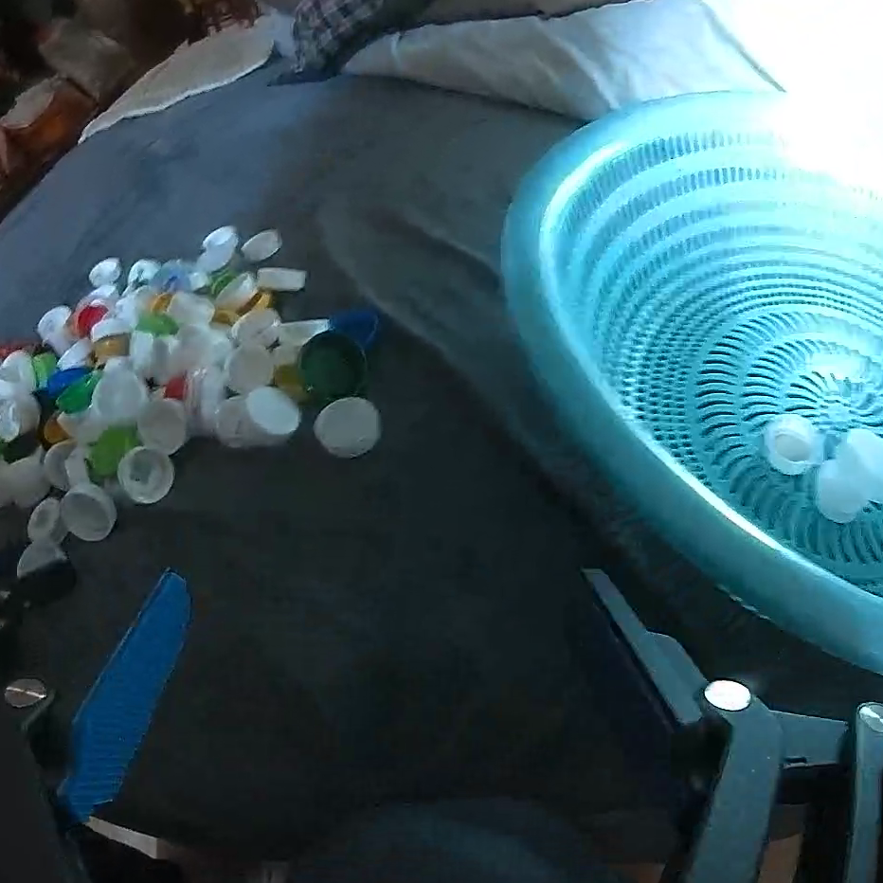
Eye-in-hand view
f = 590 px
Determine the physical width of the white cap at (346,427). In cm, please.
~3.5 cm
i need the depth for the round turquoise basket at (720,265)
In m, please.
~0.325 m
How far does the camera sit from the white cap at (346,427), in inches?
~12.5 in
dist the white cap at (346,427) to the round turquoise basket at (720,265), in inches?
~10.4 in
